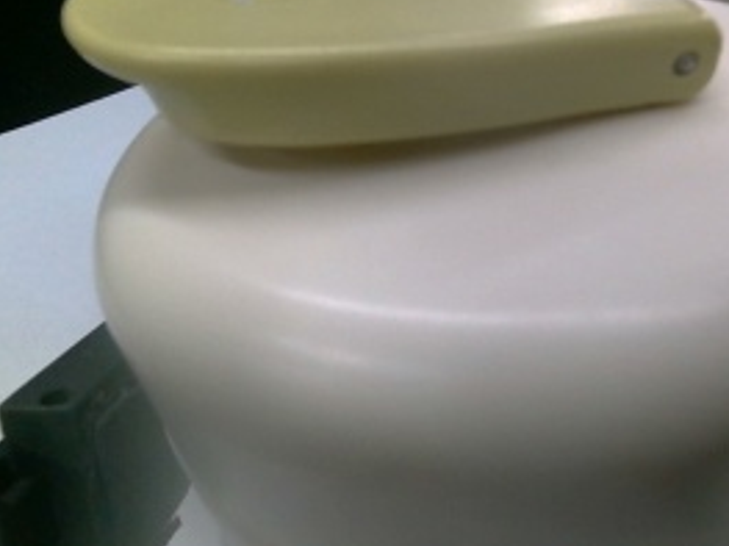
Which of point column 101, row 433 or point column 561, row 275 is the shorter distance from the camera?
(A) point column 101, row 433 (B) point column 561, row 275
B
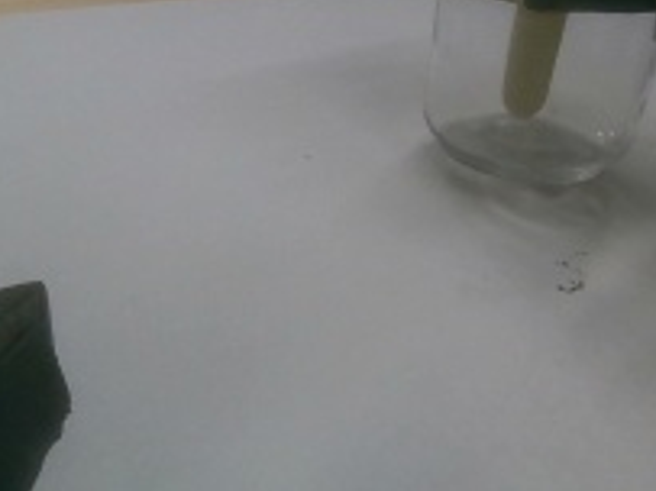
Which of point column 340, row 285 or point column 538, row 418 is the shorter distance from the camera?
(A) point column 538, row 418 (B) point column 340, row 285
A
